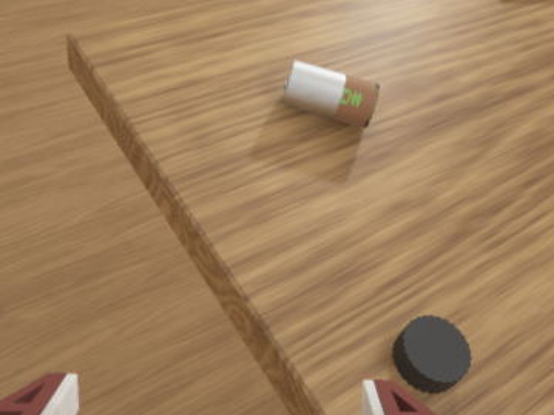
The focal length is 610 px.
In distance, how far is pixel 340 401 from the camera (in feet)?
0.827

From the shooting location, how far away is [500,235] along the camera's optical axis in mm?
326

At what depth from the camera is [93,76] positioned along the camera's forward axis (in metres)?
0.338

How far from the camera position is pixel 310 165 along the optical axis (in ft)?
1.074

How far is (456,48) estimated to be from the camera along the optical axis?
423mm

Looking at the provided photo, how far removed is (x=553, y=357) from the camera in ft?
0.942

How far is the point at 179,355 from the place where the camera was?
0.935m

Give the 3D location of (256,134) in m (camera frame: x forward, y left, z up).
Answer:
(0.333, 0.011, 0.040)

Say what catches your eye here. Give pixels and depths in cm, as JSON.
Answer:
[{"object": "battery", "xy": [331, 94], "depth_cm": 33.3}, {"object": "cap", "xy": [431, 354], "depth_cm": 25.9}]

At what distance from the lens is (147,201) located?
109.3cm

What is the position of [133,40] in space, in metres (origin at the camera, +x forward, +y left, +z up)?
(0.358, 0.086, 0.100)
